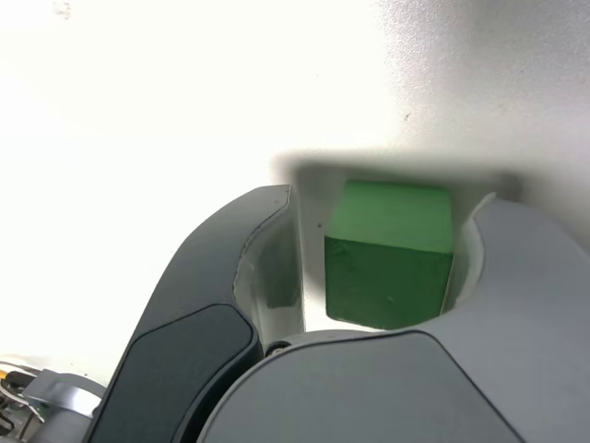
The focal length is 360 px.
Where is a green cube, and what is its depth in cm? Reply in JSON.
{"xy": [388, 240], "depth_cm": 11.0}
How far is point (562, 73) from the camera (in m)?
0.104
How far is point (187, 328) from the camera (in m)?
0.071
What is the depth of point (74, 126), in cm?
17.6
